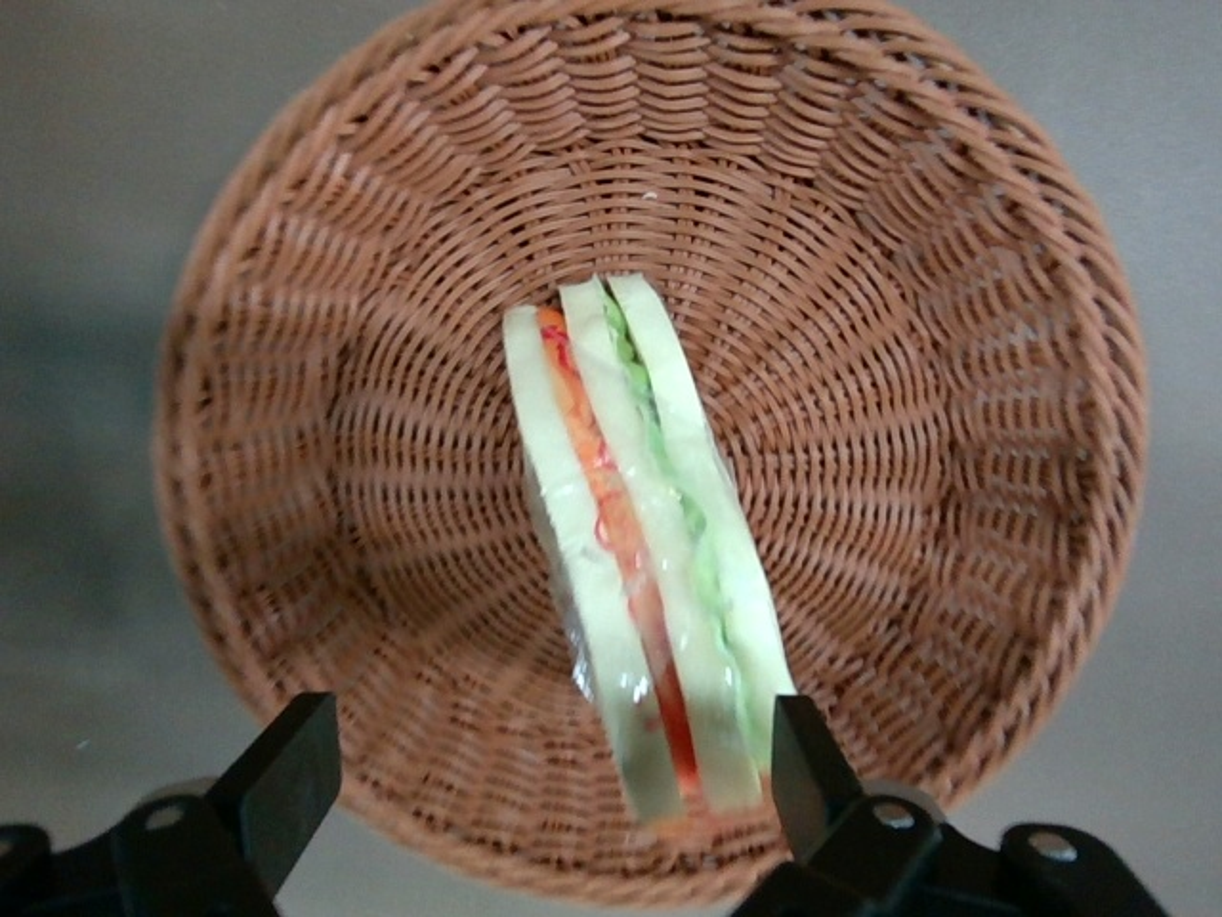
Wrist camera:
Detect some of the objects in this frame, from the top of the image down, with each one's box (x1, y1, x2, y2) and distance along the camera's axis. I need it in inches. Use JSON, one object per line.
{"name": "brown wicker basket", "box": [157, 0, 1146, 906], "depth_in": 9.7}
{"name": "wrapped sandwich", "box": [504, 275, 794, 823], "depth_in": 7.3}

